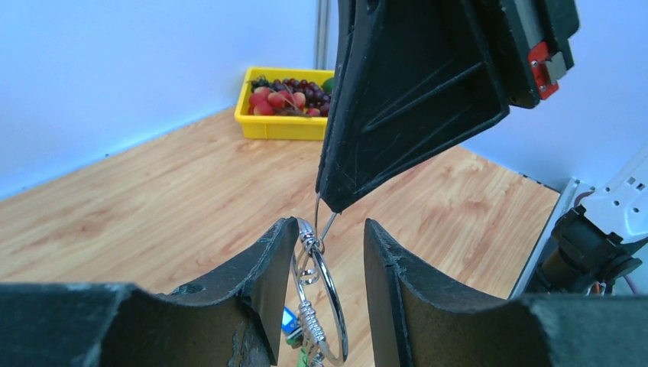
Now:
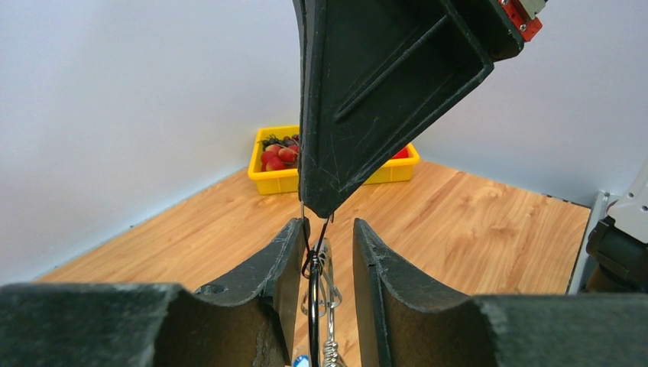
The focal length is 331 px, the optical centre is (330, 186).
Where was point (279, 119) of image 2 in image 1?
[271, 61]
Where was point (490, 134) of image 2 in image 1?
hidden
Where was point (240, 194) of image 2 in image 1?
[224, 135]
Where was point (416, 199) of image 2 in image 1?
hidden
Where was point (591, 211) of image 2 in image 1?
[560, 195]
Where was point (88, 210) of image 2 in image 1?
[59, 133]
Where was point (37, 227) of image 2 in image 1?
[2, 145]
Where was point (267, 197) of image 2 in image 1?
[251, 142]
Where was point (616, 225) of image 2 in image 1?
[585, 214]
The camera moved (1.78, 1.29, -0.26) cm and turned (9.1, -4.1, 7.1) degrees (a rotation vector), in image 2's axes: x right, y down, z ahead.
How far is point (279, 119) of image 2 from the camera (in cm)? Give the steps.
In image 1: (271, 61)
Lens distortion: small
Without the rotation = (271, 61) rotated by (-9.1, 4.1, -7.1) degrees = (286, 125)
Parallax in x = 286 − 279 = 7 px, too small to triangulate
Depth by eye ≈ 93.1 cm
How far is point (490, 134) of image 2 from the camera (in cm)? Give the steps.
In image 1: hidden, so can't triangulate
Depth by eye ≈ 76.5 cm
